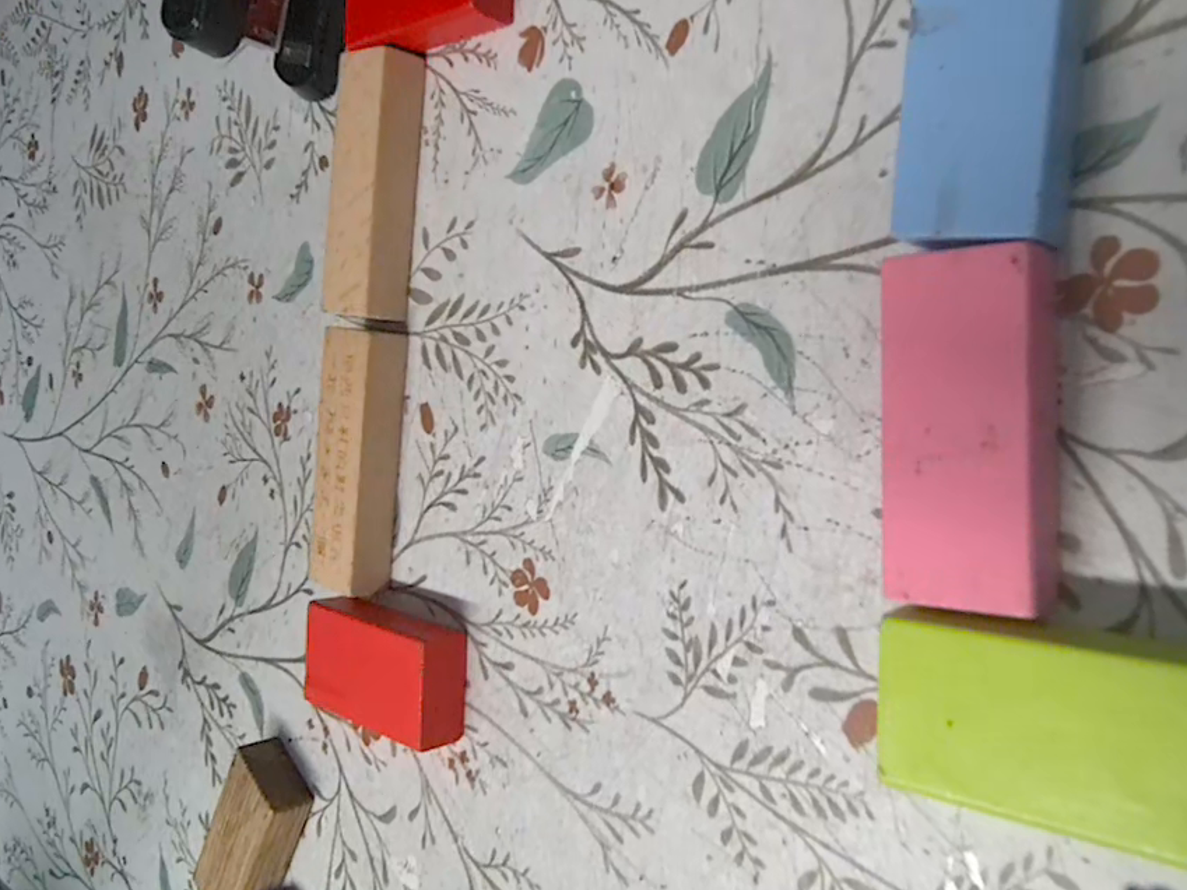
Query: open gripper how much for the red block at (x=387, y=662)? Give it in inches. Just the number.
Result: 1.4
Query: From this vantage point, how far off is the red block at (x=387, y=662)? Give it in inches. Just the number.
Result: 10.6
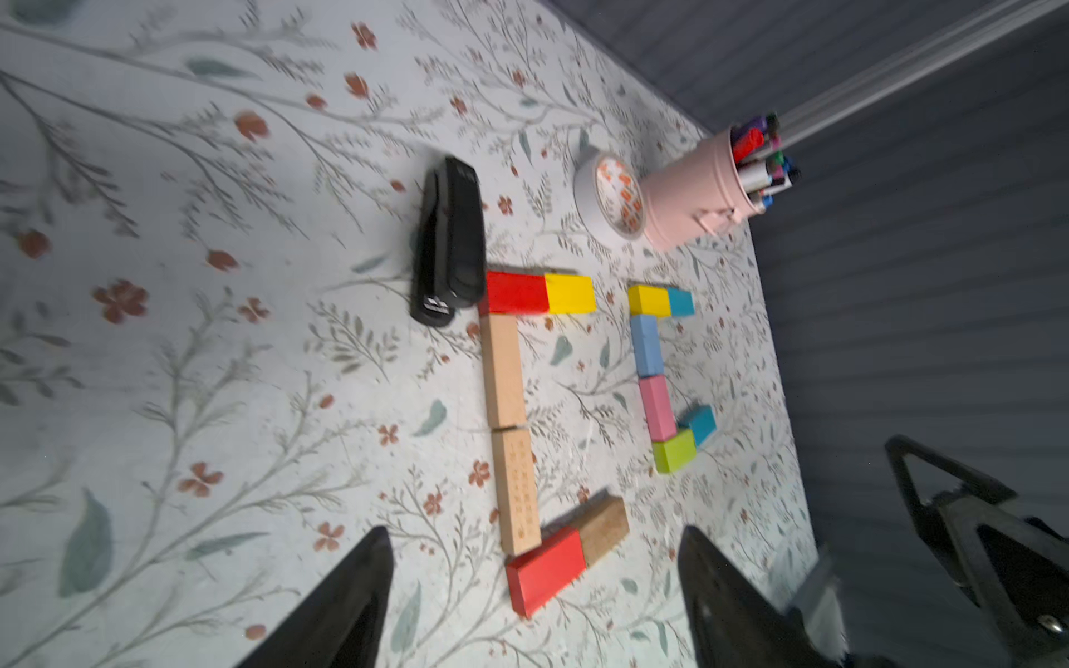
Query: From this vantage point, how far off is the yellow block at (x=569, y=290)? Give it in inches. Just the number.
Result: 12.8
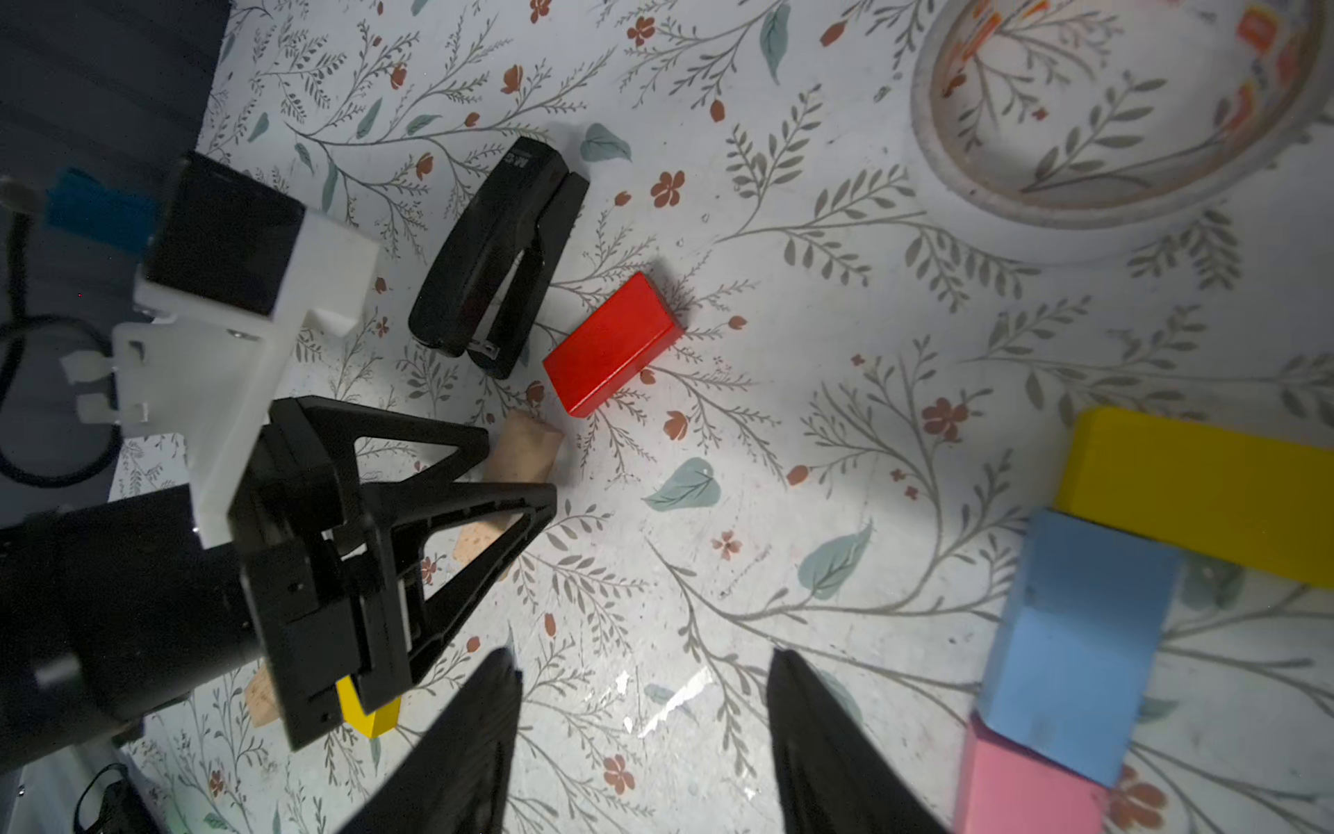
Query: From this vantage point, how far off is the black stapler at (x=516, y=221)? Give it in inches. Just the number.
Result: 8.1
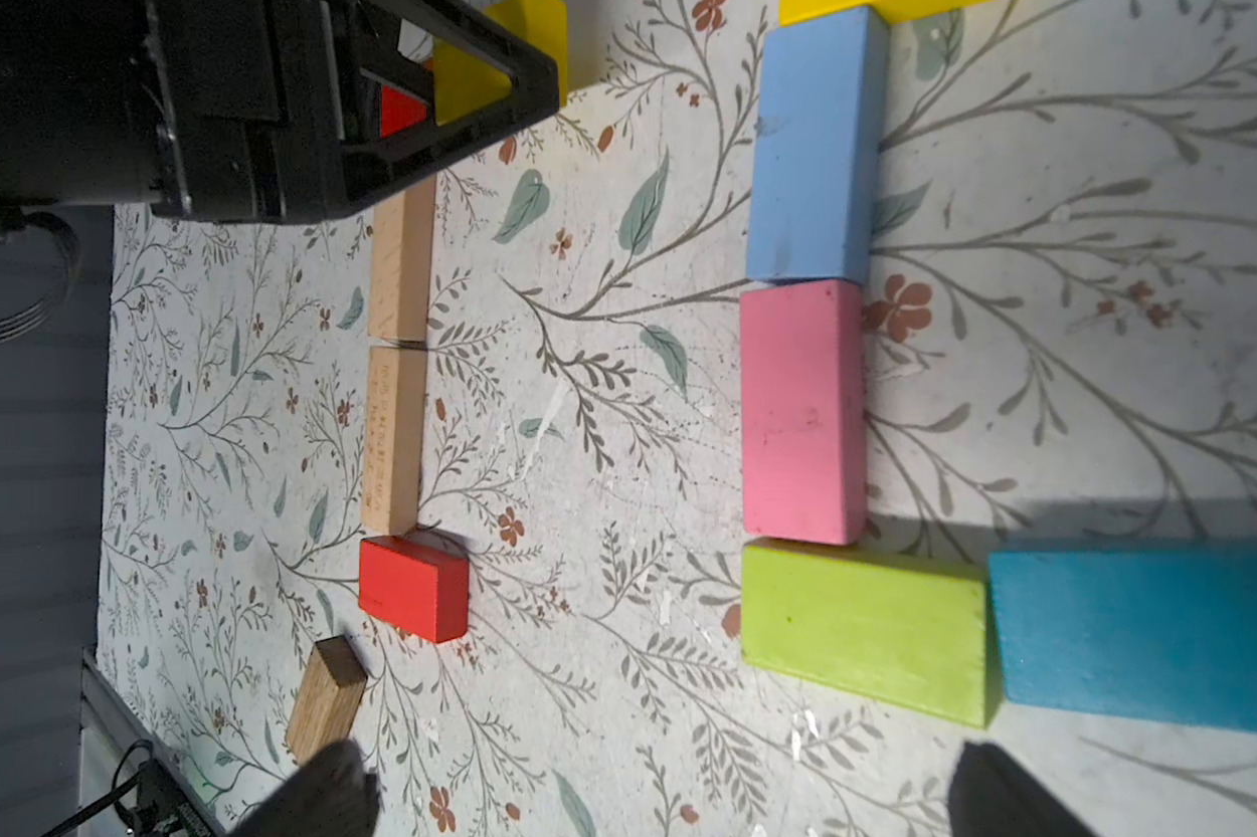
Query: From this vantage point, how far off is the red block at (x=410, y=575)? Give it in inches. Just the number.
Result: 10.9
